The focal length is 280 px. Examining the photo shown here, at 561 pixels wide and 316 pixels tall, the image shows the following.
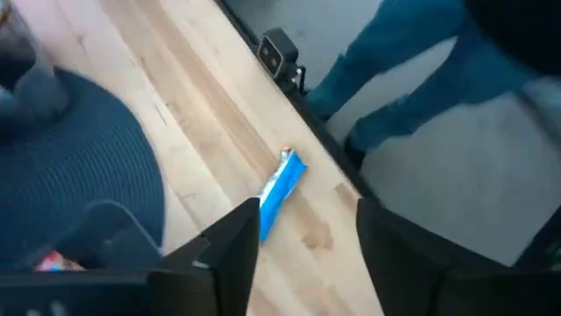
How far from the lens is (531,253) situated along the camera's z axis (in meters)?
1.392

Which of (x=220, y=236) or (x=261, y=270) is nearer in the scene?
(x=220, y=236)

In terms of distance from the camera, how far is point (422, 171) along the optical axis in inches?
54.47

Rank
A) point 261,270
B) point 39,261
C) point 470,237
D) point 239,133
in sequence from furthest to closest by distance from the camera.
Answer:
point 470,237
point 239,133
point 261,270
point 39,261

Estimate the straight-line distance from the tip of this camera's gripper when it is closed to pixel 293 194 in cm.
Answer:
24.2

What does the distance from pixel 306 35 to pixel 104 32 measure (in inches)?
49.22

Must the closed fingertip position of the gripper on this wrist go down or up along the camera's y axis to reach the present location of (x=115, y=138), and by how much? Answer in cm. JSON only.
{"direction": "up", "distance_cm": 4.5}

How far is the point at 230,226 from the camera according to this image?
80mm

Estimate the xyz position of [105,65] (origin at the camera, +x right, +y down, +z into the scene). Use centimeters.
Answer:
(-21.9, -11.8, 34.7)

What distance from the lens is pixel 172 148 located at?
0.335 m

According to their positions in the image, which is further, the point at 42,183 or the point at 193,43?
the point at 193,43

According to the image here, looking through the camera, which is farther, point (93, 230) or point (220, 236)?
point (93, 230)

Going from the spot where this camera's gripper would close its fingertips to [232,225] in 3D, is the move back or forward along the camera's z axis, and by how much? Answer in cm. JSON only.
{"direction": "back", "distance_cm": 2.9}

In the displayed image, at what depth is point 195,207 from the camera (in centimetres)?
32.2

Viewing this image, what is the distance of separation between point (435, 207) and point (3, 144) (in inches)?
58.30

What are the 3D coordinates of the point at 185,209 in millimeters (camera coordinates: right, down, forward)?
(-110, 54, 319)

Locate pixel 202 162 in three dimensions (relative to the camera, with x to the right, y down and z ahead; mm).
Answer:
(-97, 2, 338)

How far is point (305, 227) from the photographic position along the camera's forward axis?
34.2cm

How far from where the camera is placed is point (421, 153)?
1.412 m

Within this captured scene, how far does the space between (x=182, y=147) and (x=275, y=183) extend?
0.120m

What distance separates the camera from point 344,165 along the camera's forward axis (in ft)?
1.238

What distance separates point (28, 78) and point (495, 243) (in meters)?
1.749

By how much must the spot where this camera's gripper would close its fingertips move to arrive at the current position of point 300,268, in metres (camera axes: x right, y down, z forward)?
(0.010, 0.105, 0.217)

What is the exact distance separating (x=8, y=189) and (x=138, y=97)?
158mm

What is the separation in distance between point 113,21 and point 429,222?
1391 millimetres

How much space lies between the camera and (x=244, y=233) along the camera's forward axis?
7.8 centimetres

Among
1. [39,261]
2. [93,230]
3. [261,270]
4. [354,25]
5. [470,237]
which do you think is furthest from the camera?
[354,25]
